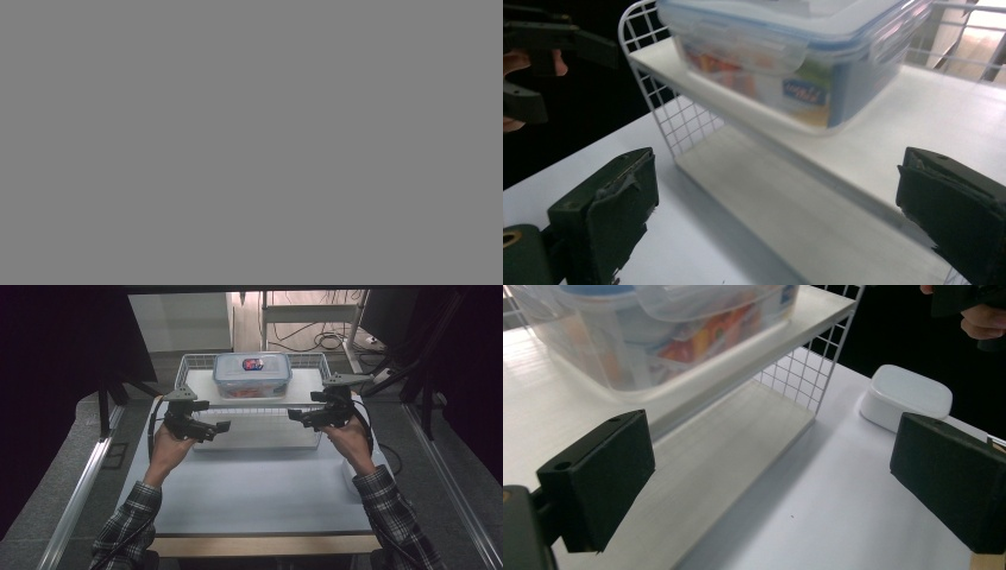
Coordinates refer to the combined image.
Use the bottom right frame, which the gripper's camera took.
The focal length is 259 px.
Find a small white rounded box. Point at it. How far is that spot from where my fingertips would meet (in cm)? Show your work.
Where the fingertips would meet: at (777, 432), depth: about 11.2 cm
Small white rounded box: at (908, 394), depth: about 41.4 cm
Forward = object depth - fingertip depth = 41.4 - 11.2 = 30.2 cm
Right of the fingertips: about 23.8 cm
Down from the fingertips: about -5.5 cm
Distance = sqrt(forward^2 + right^2 + down^2) = sqrt(30.2^2 + 23.8^2 + (-5.5)^2) = 38.8 cm
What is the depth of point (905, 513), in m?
0.342
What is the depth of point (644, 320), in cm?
12.0
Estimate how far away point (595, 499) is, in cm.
6.5
